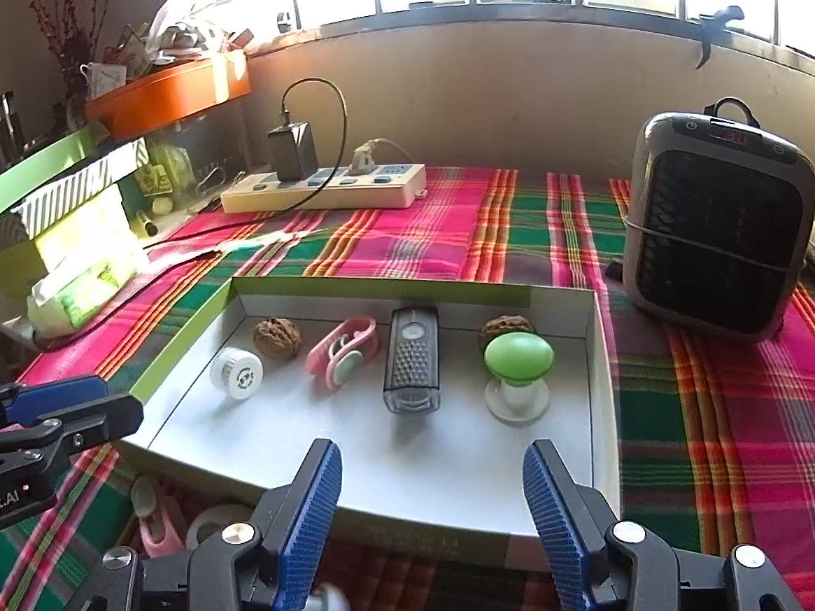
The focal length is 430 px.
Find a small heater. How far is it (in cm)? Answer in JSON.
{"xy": [723, 222], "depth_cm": 19.0}
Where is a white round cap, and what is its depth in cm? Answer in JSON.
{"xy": [236, 369], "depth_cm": 22.0}
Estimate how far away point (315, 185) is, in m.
0.45
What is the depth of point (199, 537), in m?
0.14
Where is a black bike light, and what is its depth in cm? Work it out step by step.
Pixel: (413, 360)
Edge pixels: (385, 361), (438, 361)
Apparent size = 438 - 385 = 53 px
Actual size: about 2.7 cm
Distance from the camera = focal length * actual size / apparent size = 430 * 2.7 / 53 = 21.9 cm
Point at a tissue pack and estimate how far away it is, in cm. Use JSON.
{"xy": [82, 285], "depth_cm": 31.7}
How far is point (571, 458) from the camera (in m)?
0.19
